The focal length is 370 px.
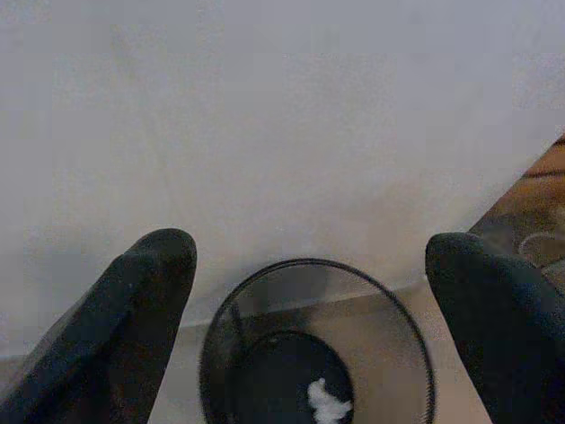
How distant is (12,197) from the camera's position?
0.278 m

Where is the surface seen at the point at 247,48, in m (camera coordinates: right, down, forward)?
(-0.021, -0.098, 0.220)

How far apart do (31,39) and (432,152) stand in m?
0.316

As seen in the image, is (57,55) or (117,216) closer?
(57,55)

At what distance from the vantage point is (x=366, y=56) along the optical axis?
243 mm

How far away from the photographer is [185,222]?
0.348 m

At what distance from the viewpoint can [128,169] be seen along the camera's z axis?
28.0cm

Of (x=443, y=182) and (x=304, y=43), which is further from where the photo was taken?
(x=443, y=182)

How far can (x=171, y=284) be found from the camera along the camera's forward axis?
0.082 meters

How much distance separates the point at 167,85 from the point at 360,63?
0.421 ft

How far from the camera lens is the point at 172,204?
0.323 metres

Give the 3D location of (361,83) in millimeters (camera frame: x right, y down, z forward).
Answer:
(57, -92, 261)

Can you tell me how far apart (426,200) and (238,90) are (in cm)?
26.7

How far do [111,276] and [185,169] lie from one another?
23.0 cm

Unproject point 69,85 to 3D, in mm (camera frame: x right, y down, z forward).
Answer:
(-125, -75, 215)

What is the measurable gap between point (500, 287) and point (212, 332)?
1.222 ft

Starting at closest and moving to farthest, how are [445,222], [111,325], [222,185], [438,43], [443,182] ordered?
[111,325], [438,43], [222,185], [443,182], [445,222]

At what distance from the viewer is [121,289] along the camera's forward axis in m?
0.067

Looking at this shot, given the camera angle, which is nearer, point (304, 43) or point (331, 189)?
point (304, 43)

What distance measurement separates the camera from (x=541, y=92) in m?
0.310

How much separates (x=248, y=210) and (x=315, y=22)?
7.36 inches

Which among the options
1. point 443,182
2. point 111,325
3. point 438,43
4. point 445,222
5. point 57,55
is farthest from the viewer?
point 445,222

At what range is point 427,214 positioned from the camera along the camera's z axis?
1.445 feet
